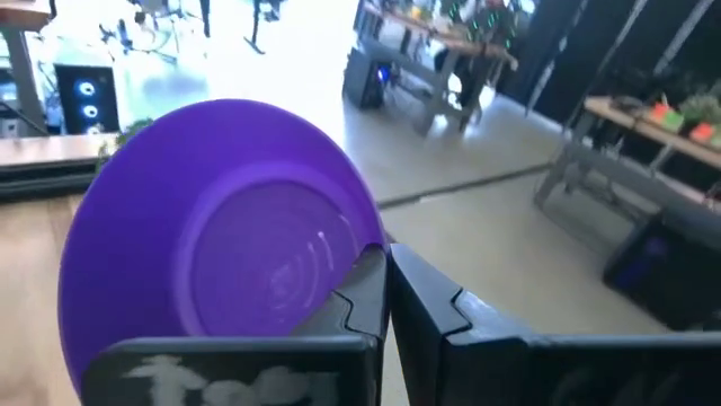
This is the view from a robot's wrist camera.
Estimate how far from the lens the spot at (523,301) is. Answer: approximately 189.8 centimetres
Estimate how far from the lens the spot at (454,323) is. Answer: approximately 6.3 centimetres
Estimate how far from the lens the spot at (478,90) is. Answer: approximately 349.4 centimetres
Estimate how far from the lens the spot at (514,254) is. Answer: approximately 222.6 centimetres
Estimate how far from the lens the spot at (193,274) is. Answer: approximately 16.0 centimetres
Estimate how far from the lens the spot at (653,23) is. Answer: approximately 364.1 centimetres
